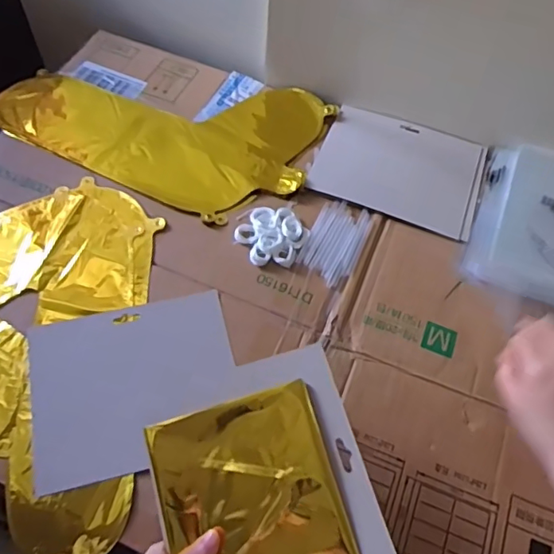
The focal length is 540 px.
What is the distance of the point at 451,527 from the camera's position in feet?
1.61

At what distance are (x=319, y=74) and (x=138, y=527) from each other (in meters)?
0.57

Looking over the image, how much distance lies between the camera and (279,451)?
438 mm

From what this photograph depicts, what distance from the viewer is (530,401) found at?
1.377 feet

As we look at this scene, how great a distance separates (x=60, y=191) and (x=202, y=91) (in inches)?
9.45

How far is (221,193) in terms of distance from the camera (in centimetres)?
65.1

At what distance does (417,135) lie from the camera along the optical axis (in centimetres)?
72.7

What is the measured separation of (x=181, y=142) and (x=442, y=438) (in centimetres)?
46.2

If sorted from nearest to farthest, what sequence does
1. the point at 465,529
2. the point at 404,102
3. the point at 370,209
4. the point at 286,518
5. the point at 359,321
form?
the point at 286,518 → the point at 465,529 → the point at 359,321 → the point at 370,209 → the point at 404,102

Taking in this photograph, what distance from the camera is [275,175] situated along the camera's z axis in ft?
2.18

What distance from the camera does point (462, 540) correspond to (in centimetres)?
48.6

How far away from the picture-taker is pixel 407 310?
59.6cm

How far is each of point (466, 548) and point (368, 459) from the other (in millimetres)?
111

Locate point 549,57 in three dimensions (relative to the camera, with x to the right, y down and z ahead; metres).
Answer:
(0.327, -0.263, 0.654)

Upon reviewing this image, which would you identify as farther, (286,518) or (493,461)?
(493,461)

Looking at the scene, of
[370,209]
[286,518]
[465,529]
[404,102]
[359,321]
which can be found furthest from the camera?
[404,102]

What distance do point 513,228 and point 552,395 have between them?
0.28m

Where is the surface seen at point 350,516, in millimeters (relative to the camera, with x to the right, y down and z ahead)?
(56, 184, 417)

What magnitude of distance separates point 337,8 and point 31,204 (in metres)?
0.43

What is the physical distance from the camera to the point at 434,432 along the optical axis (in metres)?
0.53

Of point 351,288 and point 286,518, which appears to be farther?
point 351,288

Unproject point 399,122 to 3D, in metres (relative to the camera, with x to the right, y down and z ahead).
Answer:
(0.167, -0.210, 0.740)

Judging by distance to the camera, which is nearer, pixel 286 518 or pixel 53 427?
pixel 286 518
